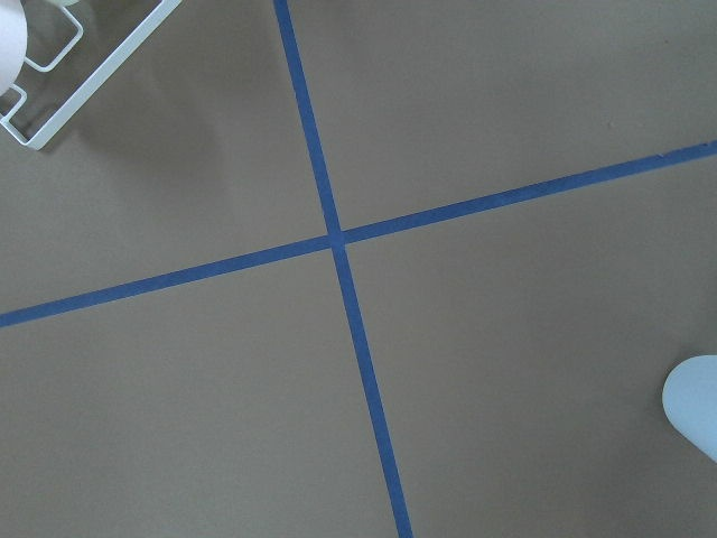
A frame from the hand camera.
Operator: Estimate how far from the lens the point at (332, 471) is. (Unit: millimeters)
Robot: Roughly 371 millimeters
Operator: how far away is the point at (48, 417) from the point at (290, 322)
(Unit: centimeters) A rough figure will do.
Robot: Roughly 20 centimeters
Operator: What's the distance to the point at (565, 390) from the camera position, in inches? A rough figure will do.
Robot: Roughly 14 inches
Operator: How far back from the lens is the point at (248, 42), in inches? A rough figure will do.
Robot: Roughly 15 inches
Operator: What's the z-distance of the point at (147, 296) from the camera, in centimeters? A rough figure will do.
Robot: Roughly 38 centimeters
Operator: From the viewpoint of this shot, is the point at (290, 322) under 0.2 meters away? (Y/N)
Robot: N
